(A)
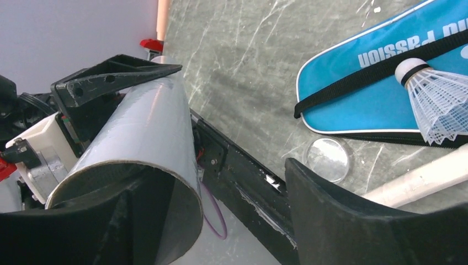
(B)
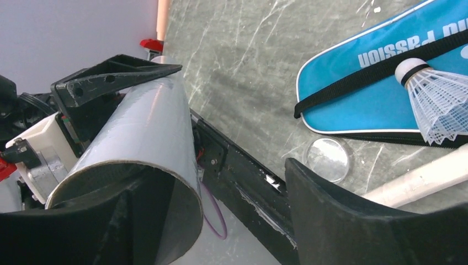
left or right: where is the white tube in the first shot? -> Right
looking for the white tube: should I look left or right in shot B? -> Right
